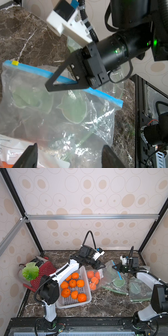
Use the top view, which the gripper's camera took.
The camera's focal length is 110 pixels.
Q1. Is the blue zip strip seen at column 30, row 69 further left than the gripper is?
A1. Yep.

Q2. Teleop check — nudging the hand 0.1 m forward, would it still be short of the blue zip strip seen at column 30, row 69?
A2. Yep.

